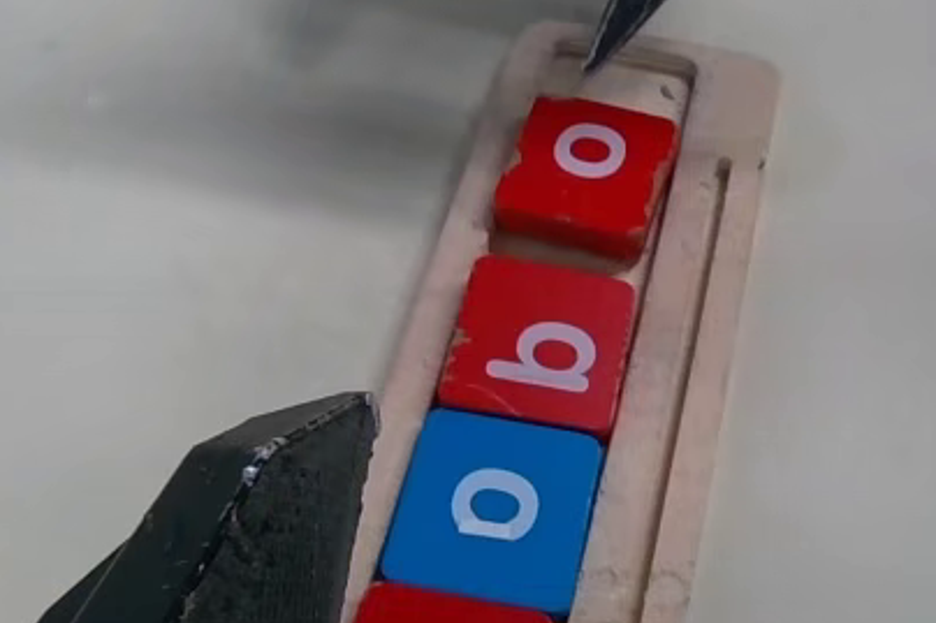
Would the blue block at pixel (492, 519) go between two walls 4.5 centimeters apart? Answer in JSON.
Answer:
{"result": true}
